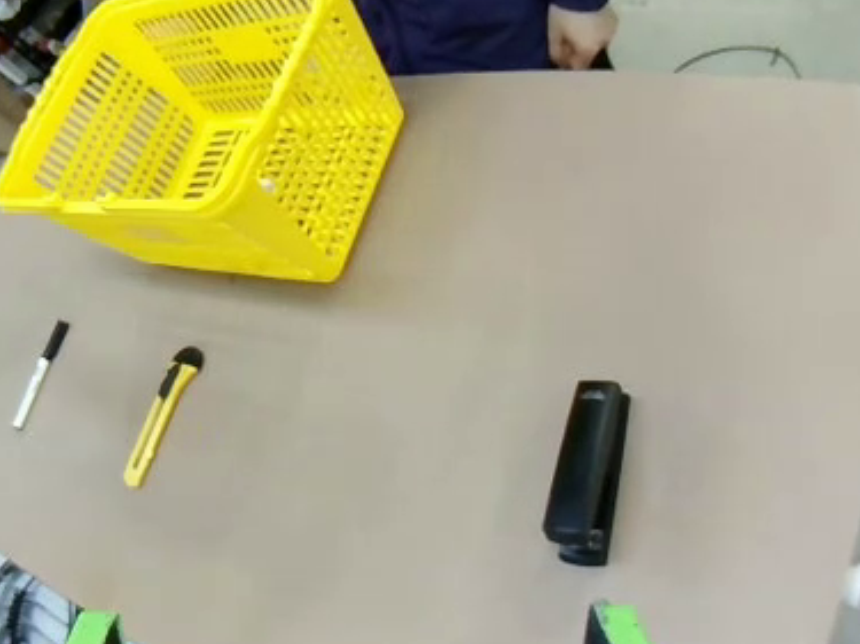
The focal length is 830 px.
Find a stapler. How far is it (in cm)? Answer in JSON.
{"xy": [590, 468], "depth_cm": 50.0}
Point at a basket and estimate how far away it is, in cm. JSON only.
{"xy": [209, 122], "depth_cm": 91.0}
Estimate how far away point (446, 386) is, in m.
0.635
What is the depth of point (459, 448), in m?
0.609
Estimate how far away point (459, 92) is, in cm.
74.7
